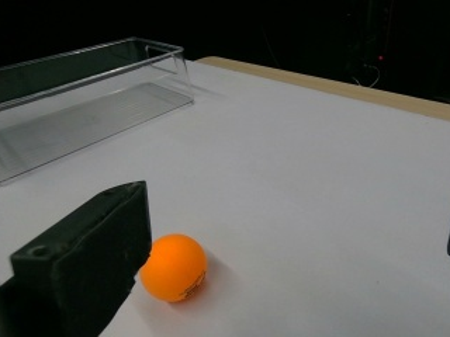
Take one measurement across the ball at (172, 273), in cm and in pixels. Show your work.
Physical span ~ 3.8 cm
Edge pixels: (159, 299), (190, 238)
Apparent span = sqrt((190 - 159)**2 + (299 - 238)**2) = 68 px
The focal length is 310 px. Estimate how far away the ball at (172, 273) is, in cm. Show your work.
Distance from the camera = focal length * physical span / apparent span = 310 * 3.8 / 68 = 17.3 cm
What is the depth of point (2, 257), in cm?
23.6
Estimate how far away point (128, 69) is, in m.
0.364
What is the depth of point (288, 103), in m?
0.425
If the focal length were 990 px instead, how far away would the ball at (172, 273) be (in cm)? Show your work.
Distance from the camera = focal length * physical span / apparent span = 990 * 3.8 / 68 = 55.3 cm
